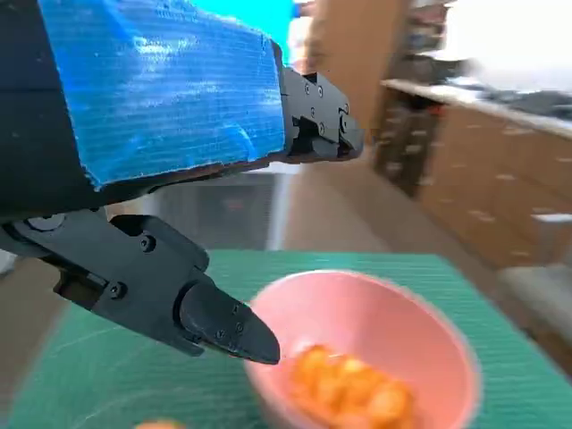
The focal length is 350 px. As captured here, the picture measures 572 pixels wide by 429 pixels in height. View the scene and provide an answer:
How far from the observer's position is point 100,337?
37.7cm

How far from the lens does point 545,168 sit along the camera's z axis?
157.6 cm

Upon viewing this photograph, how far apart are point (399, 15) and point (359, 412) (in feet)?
10.55

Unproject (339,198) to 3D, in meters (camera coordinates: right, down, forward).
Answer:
(0.377, -0.124, 2.447)

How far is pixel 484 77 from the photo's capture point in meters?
2.33

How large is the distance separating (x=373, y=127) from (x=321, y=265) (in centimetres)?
279.3

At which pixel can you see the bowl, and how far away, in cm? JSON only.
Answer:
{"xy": [438, 349], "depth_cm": 32.1}

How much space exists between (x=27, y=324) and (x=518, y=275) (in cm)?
172.7

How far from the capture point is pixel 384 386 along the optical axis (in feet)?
0.99

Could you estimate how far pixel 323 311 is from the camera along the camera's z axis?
37.8 centimetres

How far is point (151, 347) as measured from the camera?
0.38m

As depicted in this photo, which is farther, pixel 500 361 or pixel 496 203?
pixel 496 203

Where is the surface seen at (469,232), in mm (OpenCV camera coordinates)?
(1047, 92, 1976)

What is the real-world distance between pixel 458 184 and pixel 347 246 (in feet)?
2.66

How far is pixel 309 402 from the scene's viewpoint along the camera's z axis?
30.5cm

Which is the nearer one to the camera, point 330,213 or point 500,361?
point 500,361

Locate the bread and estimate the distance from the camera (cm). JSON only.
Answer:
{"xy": [349, 389], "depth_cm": 30.5}

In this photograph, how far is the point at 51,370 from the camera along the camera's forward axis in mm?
332

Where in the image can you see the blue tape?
(162, 89)

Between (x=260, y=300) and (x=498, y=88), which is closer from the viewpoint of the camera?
(x=260, y=300)
